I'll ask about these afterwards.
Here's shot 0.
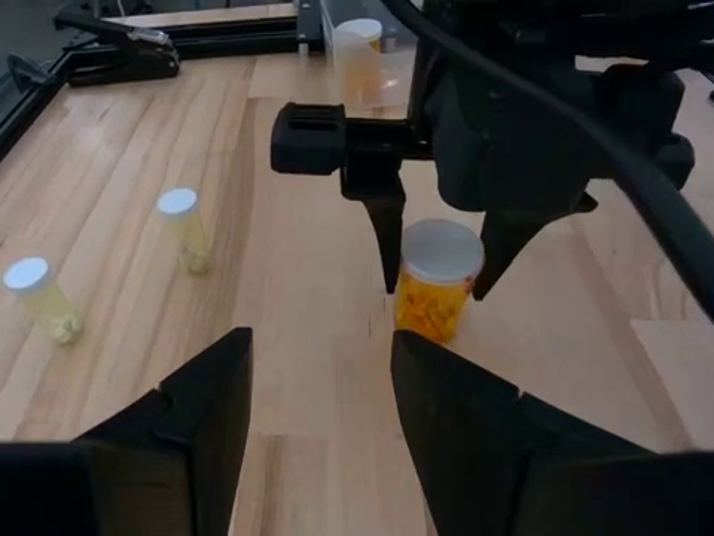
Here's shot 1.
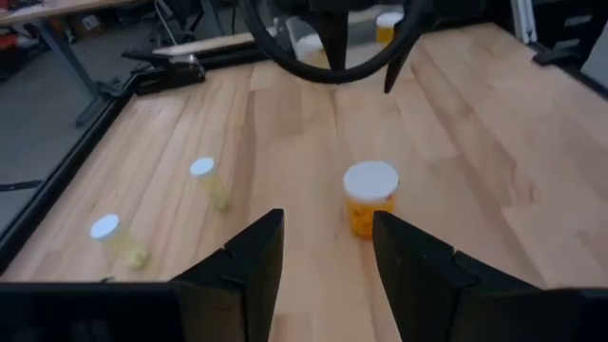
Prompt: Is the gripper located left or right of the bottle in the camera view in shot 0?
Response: right

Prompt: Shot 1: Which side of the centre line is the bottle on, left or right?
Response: left

